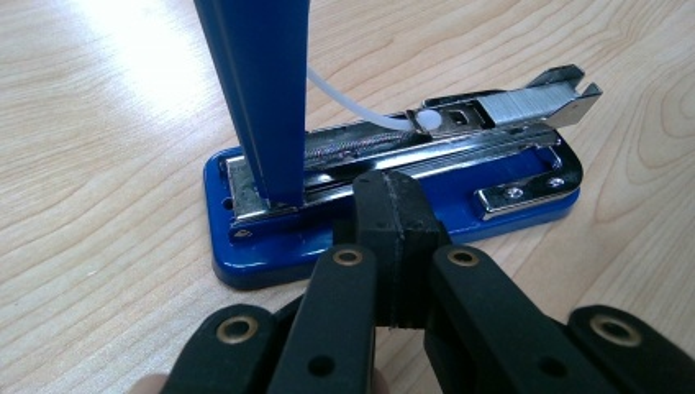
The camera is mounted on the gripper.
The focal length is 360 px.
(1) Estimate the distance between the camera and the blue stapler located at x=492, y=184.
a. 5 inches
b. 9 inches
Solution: a
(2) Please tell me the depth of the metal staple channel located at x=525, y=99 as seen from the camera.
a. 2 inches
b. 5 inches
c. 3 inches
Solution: b
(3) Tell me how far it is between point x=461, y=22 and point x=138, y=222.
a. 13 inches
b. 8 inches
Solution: b
